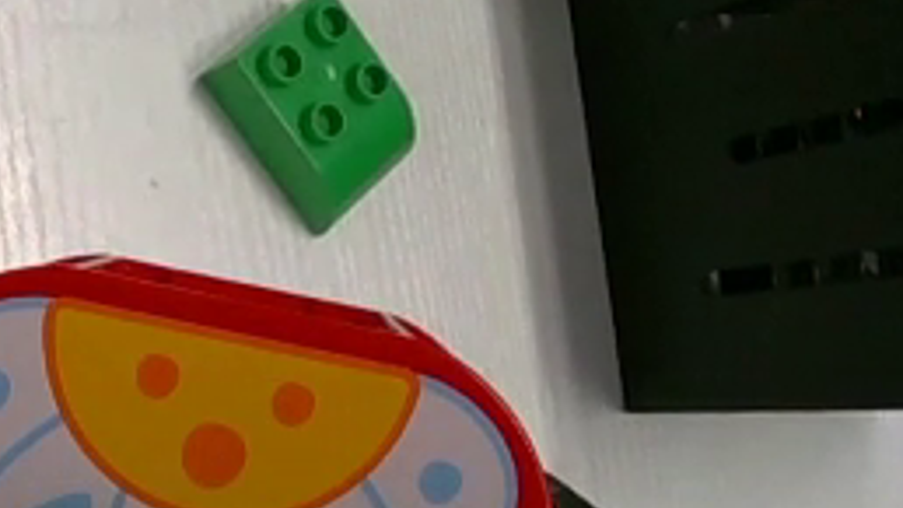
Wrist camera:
(1) To get the small green lego at pixel <309, 96> out of the picture by the longest sideways route, do I slide it right or left?
Solution: right
(2) Suppose the small green lego at pixel <309, 96> gets flicked horizontally so it crosses the whole picture before leaving. Does it go right or left?
Solution: right
